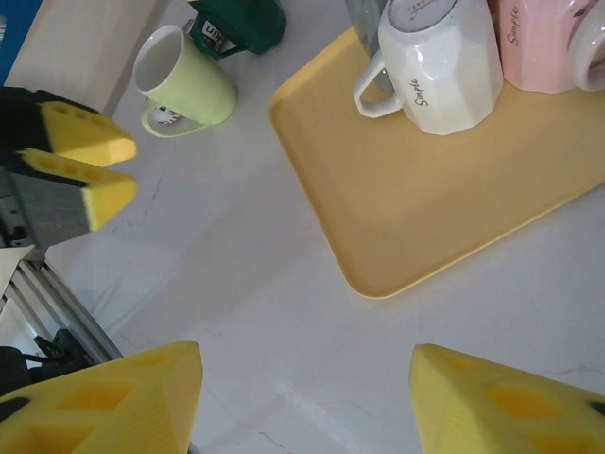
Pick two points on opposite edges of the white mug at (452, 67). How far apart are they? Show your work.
Real size ≈ 10.0 cm
Opposite edges: (367, 67), (500, 67)
Size in pixels = 500 - 367 = 133 px
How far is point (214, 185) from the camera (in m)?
0.461
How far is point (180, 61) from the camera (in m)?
0.382
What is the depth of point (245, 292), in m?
0.400
